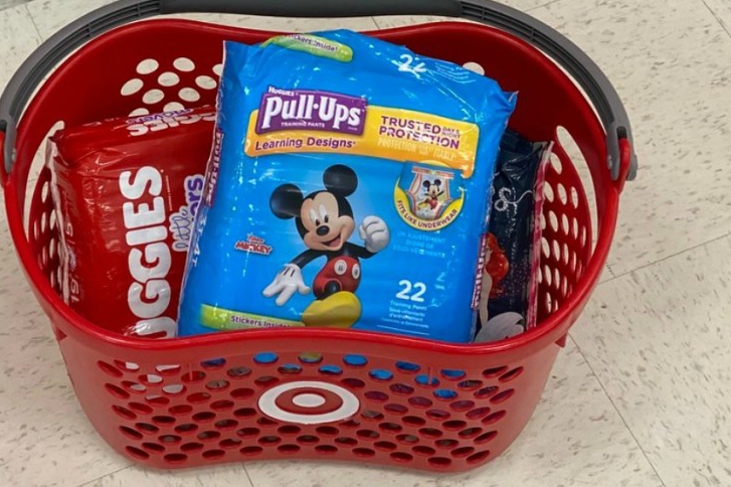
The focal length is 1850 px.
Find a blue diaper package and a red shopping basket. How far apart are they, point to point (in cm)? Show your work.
Blue diaper package: at (346, 191), depth ≈ 135.6 cm
Red shopping basket: at (312, 365), depth ≈ 132.9 cm
Offset in the image plane ≈ 12.8 cm
Depth offset = 135.6 − 132.9 = 2.7 cm
Straight-line distance = √(offset in the image plane² + depth offset²) = √(12.8² + 2.7²) = 13.1 cm
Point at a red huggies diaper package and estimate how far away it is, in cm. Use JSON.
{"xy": [131, 213], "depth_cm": 144.0}
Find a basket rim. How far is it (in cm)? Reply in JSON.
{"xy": [221, 337], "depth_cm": 127.4}
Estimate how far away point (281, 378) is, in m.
1.349
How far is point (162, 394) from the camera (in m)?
1.365
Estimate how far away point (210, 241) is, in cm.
136.5
